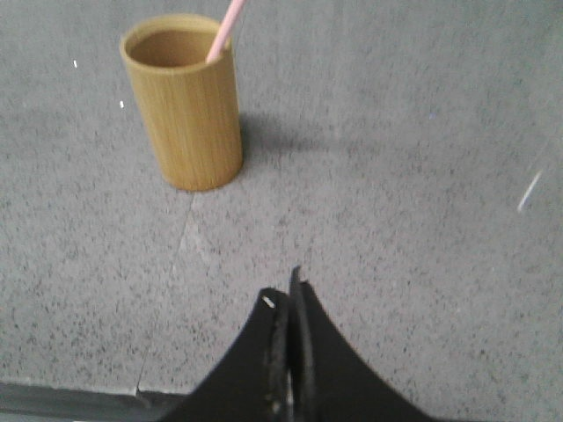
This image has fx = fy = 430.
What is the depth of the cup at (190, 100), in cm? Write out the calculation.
Actual span: about 7.8 cm
Endpoints: (142, 116), (235, 86)
Span in pixels = sqrt((235 - 142)^2 + (116 - 86)^2) = 98 px
Distance from the camera = focal length * actual span / span in pixels = 430 * 7.8 / 98 = 34.2 cm
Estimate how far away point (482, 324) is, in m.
0.31
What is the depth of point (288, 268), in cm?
34.7
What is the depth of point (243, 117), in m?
0.47
